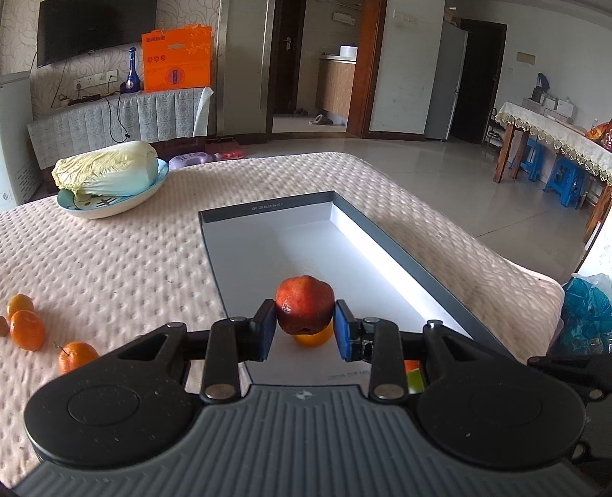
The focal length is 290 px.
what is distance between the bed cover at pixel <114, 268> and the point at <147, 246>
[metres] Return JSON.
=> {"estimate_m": 0.05}
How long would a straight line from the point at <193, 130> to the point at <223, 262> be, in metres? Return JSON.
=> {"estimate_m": 1.55}
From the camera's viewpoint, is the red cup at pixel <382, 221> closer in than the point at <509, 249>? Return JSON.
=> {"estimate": null}
